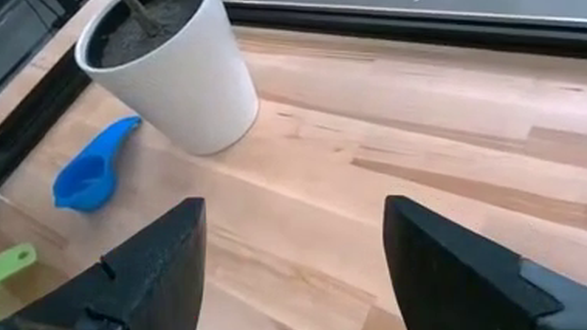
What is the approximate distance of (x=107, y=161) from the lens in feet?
1.620

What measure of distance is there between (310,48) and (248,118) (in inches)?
4.26

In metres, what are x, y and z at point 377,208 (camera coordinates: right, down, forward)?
(0.061, 0.032, 0.385)

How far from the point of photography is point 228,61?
16.69 inches

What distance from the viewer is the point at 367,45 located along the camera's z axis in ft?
1.619

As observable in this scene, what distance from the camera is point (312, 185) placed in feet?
1.375

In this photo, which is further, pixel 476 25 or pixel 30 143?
pixel 30 143

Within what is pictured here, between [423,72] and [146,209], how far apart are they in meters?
0.282

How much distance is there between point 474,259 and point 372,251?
11.55 inches

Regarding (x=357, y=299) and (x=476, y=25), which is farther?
(x=476, y=25)

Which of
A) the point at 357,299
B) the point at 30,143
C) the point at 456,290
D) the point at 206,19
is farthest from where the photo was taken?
the point at 30,143

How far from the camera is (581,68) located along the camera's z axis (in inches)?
15.42

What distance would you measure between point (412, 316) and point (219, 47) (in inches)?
13.58

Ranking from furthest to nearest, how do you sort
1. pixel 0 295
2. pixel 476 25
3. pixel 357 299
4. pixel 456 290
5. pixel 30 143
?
pixel 30 143, pixel 0 295, pixel 476 25, pixel 357 299, pixel 456 290

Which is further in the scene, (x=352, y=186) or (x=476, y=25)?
(x=476, y=25)

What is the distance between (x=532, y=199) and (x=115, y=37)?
360mm

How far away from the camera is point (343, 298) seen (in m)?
0.353

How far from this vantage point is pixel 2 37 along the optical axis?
3.338 meters

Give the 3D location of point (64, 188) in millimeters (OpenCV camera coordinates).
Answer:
(-229, 23, 486)

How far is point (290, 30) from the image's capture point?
1.814 feet

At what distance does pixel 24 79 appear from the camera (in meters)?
0.721

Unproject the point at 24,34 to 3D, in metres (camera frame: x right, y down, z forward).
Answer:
(-1.859, -0.895, 3.263)

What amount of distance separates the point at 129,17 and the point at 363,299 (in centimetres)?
32.0
